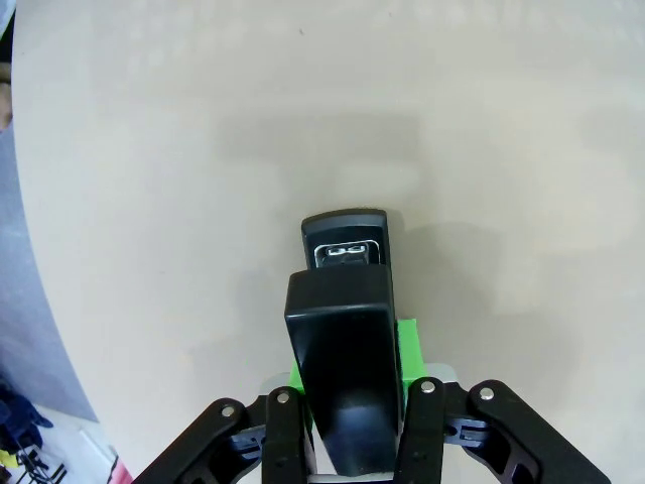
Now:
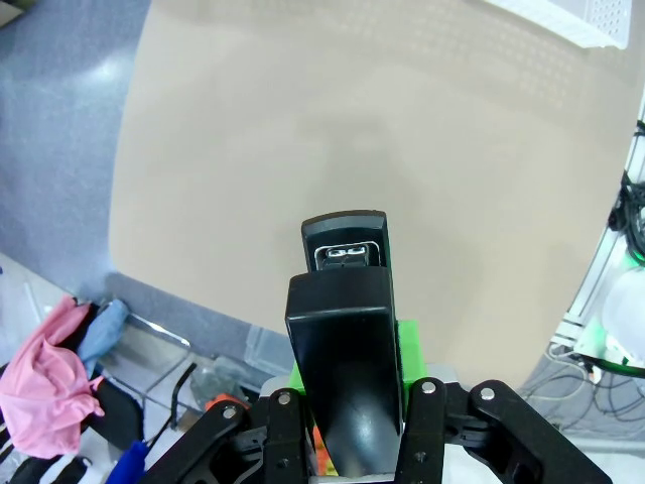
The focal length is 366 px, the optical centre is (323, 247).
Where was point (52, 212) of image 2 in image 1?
hidden
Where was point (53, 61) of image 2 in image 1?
[13, 199]
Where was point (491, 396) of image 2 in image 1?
on the gripper
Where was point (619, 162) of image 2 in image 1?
out of view
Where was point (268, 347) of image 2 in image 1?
hidden
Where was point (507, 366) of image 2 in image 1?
out of view
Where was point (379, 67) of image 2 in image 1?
[588, 92]
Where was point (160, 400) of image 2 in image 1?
out of view
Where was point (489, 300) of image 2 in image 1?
out of view
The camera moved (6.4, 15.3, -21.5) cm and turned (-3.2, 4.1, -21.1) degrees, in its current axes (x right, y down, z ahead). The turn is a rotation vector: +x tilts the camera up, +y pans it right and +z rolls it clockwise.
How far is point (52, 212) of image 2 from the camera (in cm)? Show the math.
Same point in image 1: hidden, so can't triangulate
Depth by eye ≈ 153.1 cm
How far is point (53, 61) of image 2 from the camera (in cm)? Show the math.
Same point in image 1: (13, 199)
Lens distortion: too large to triangulate
Depth by eye ≈ 127.2 cm
